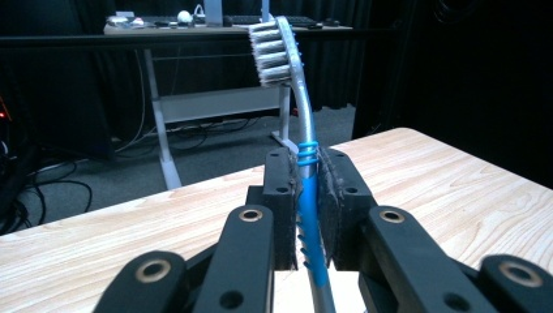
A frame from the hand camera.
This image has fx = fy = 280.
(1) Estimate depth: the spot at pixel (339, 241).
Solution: The camera sees the spot at pixel (339, 241) at a depth of 7.9 centimetres.
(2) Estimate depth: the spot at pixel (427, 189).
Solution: The camera sees the spot at pixel (427, 189) at a depth of 39.1 centimetres.
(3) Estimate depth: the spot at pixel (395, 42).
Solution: The camera sees the spot at pixel (395, 42) at a depth of 127.0 centimetres.
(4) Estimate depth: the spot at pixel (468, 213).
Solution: The camera sees the spot at pixel (468, 213) at a depth of 35.1 centimetres.
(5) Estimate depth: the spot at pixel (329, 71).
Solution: The camera sees the spot at pixel (329, 71) at a depth of 240.4 centimetres.
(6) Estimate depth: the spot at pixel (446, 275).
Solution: The camera sees the spot at pixel (446, 275) at a depth of 5.3 centimetres.
